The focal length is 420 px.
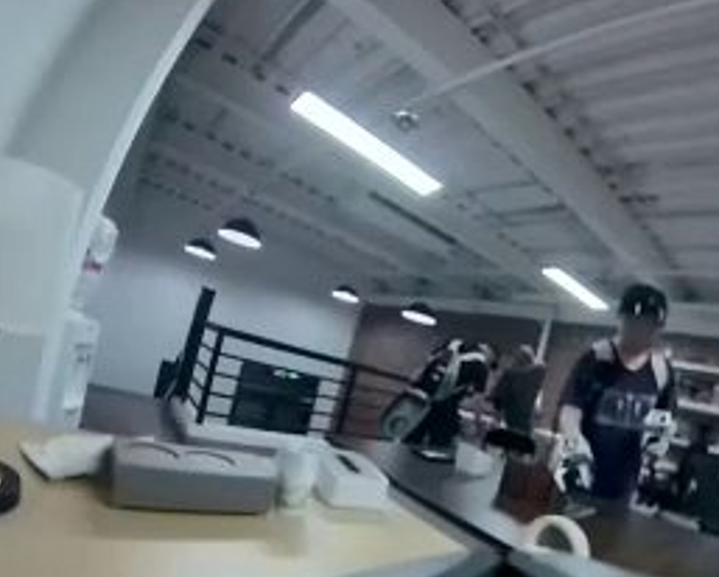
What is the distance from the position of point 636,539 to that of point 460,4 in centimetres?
249.8

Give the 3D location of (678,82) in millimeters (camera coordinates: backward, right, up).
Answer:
(-1777, 1623, 1206)

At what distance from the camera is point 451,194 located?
14.039 feet

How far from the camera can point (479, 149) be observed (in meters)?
3.304

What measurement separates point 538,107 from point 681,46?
989 millimetres

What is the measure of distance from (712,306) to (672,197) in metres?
1.785

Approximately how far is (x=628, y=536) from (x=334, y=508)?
73.4 cm

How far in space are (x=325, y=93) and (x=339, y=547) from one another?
333.3cm

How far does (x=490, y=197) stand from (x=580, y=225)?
944mm

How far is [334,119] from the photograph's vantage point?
8.384 ft

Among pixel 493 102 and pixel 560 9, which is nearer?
pixel 560 9

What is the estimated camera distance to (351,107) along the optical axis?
3.395 meters

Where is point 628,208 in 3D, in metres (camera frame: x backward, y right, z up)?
(-3.134, 2.244, 0.763)

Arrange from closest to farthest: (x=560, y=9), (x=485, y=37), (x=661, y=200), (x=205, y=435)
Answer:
(x=560, y=9)
(x=485, y=37)
(x=661, y=200)
(x=205, y=435)

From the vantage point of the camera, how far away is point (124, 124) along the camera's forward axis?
125.5cm

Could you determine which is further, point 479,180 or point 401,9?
point 479,180

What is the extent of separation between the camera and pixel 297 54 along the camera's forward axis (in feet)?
9.630

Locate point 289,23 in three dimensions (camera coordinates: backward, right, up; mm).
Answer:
(-2651, -522, 1694)

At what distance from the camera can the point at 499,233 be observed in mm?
4735

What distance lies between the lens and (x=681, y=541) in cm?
76.6

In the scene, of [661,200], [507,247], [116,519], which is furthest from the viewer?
[507,247]

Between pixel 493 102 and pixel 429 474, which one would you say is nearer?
pixel 429 474

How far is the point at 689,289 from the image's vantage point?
373.5 cm
